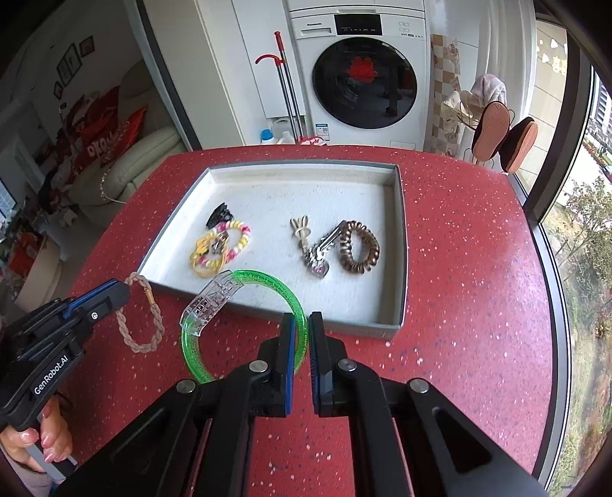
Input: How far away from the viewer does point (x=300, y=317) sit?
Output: around 0.118 m
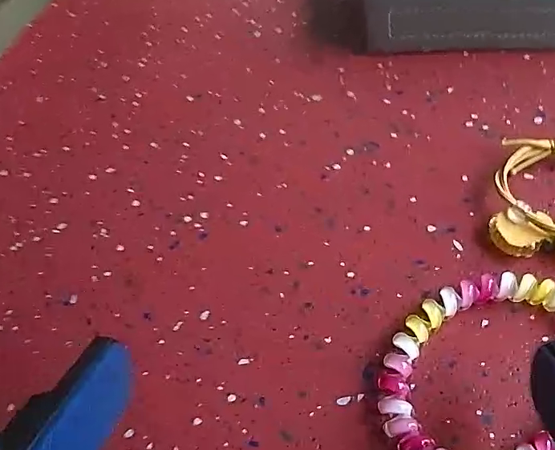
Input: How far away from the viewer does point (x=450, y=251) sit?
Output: around 0.158 m
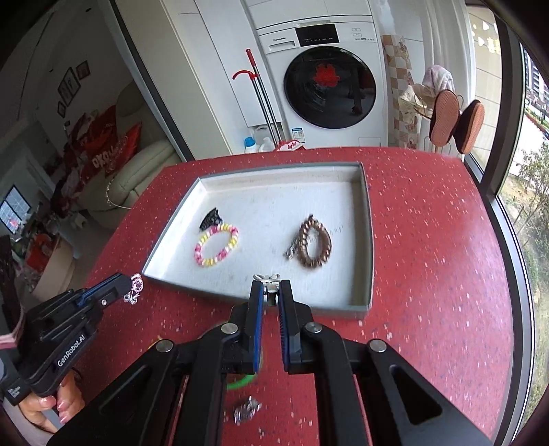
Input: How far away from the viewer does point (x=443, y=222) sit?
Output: around 0.209 m
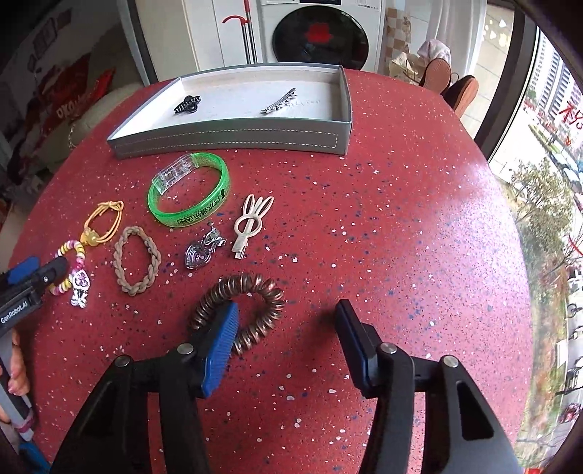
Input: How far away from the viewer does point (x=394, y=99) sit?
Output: around 0.264 m
